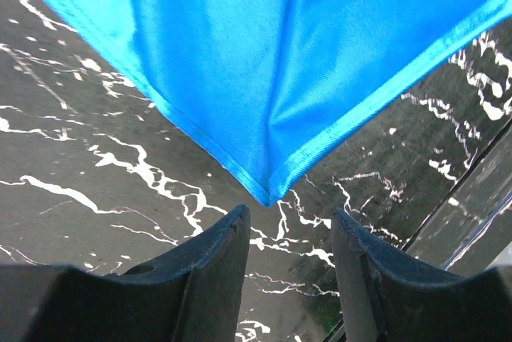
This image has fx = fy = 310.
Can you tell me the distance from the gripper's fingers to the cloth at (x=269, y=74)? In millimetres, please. 106
